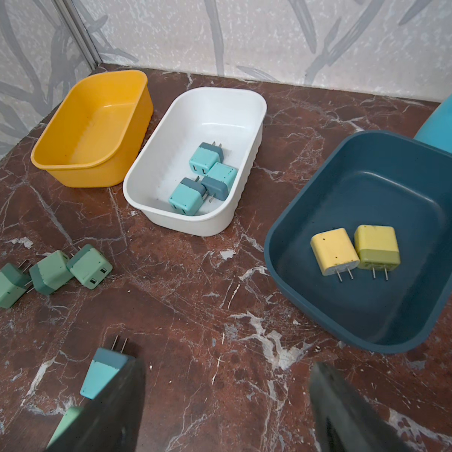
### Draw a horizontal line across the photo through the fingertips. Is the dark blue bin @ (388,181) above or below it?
In the photo, the dark blue bin @ (388,181) is above the fingertips.

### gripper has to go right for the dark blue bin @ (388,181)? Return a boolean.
True

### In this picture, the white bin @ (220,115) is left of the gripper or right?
Left, as far as I can tell.

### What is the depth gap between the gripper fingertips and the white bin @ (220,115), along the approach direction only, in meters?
The white bin @ (220,115): 0.443 meters.

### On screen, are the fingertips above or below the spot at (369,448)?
In the camera image, the fingertips are above the spot at (369,448).

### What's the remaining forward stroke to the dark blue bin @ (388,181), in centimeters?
29.1 centimeters or so.

